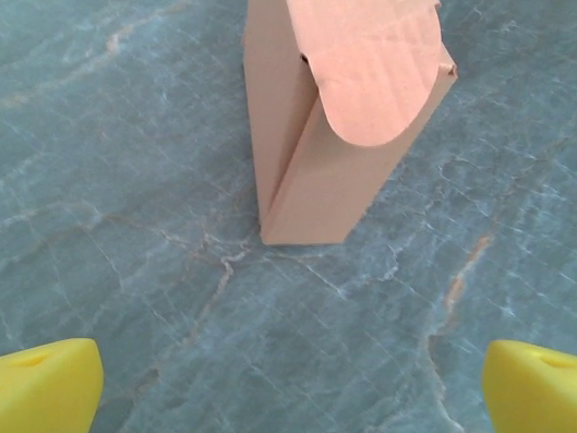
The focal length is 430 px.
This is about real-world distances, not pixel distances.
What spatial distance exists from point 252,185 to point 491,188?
135mm

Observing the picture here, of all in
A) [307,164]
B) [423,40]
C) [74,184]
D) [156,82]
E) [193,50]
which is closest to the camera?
[423,40]

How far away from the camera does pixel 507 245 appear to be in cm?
22.1

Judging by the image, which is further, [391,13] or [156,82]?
[156,82]

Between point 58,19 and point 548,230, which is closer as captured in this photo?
point 548,230

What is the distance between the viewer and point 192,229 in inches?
8.11

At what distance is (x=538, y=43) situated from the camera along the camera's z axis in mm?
341

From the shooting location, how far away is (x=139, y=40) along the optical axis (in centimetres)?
28.5

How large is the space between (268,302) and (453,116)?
6.99 inches

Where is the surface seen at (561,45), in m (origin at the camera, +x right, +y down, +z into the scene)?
(0.222, -0.139, 0.343)

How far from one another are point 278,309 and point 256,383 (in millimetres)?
32

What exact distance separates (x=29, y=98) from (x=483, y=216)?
0.866ft

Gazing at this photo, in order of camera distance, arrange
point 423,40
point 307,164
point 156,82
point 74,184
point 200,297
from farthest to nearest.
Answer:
point 156,82 → point 74,184 → point 200,297 → point 307,164 → point 423,40

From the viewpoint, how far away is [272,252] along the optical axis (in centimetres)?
20.4

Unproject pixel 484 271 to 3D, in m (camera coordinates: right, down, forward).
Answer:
(0.096, 0.027, 0.211)

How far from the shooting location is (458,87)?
0.965 ft

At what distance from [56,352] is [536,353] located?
92 millimetres

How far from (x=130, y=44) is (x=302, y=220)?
0.622ft

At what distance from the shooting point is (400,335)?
0.187 meters

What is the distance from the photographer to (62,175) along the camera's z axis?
215 mm

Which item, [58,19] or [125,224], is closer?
[125,224]

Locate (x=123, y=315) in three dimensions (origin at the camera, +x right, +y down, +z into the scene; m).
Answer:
(-0.068, 0.041, 0.179)

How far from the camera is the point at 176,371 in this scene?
0.168 meters
